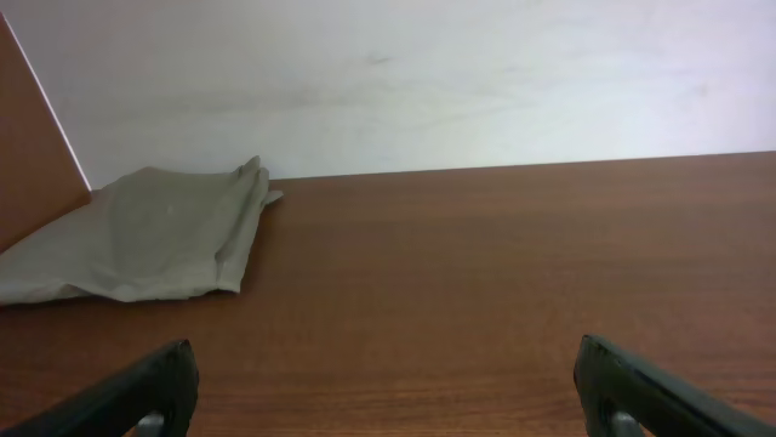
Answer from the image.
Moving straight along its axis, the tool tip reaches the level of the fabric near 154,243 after 316 mm.
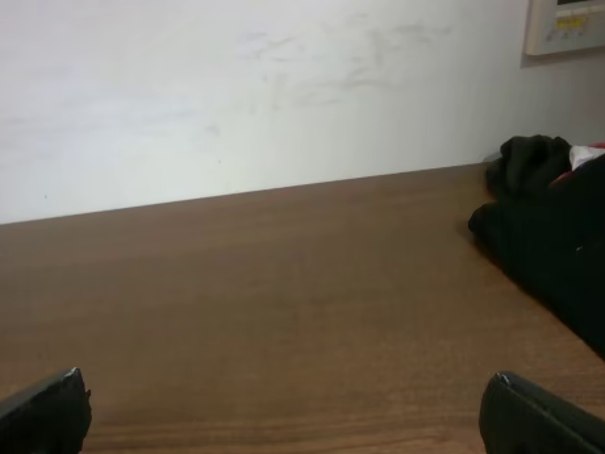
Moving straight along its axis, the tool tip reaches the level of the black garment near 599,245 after 261 mm.
